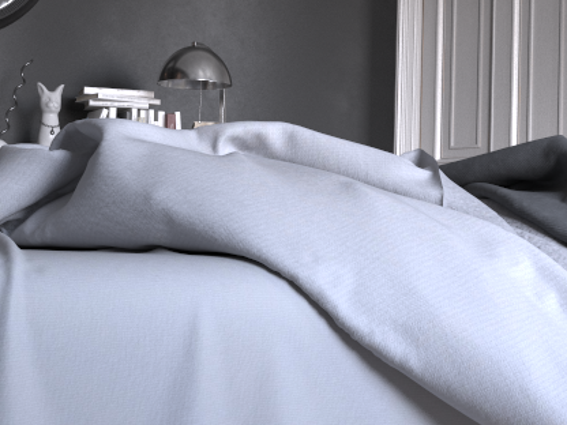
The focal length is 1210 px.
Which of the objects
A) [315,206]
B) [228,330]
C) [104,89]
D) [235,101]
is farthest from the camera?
[235,101]

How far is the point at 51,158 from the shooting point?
1.95 metres

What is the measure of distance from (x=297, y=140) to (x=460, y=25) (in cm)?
427

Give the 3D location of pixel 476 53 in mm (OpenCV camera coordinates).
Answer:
(974, -802, 6090)

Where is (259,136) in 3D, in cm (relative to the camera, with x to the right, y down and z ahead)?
(-4, -13, 210)

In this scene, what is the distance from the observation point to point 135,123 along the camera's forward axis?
194 centimetres

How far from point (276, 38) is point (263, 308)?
4.42 metres

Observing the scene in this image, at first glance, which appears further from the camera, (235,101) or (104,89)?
(235,101)

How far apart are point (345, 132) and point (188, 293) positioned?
457cm

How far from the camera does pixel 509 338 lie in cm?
170

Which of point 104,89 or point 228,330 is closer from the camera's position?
point 228,330

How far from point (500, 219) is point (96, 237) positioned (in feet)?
2.12

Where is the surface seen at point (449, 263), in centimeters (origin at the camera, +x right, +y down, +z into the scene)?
(24, 7, 176)

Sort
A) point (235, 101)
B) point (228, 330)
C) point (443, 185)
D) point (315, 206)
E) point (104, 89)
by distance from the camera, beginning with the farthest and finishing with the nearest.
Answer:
point (235, 101)
point (104, 89)
point (443, 185)
point (315, 206)
point (228, 330)

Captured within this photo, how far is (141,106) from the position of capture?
5.28 metres

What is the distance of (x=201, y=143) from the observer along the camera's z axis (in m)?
2.10

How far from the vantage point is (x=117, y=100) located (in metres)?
5.23

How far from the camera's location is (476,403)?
170 cm

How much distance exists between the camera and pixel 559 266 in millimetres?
1817

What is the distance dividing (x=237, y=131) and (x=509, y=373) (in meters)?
0.67

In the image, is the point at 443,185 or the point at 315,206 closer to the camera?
the point at 315,206

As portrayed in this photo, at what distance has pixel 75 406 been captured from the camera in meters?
1.54

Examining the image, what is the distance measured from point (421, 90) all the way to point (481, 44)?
44cm
